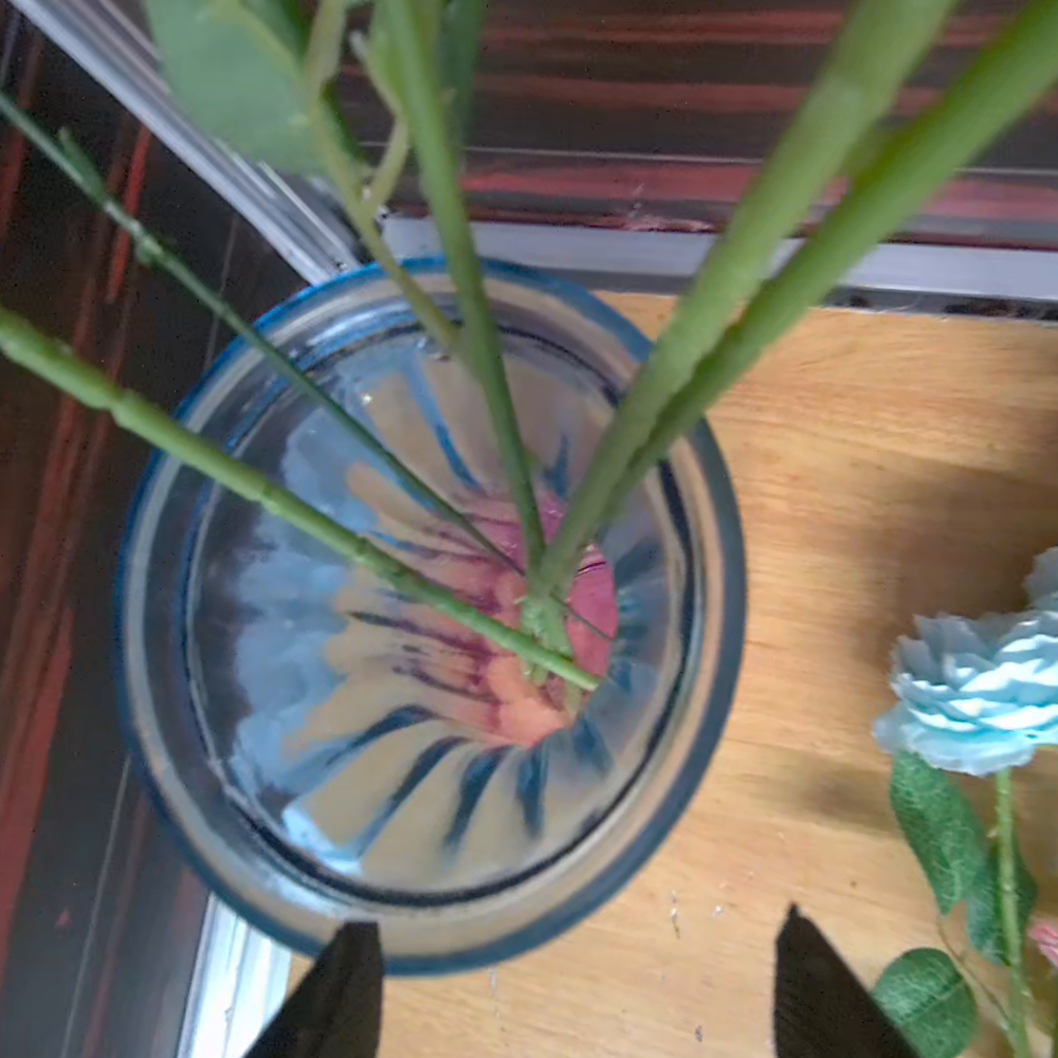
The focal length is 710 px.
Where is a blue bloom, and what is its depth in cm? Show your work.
Location: (1007, 683)
Opposite edges: (994, 616), (1003, 768)
Size in pixels = √((1003 − 994)² + (768 − 616)²) = 152 px
True size ≈ 4.9 cm
Distance from the camera = focal length × true size / size in pixels = 710 × 4.9 / 152 = 22.9 cm
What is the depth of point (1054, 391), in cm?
29.0
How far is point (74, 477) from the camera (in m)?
0.286
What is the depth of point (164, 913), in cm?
35.3
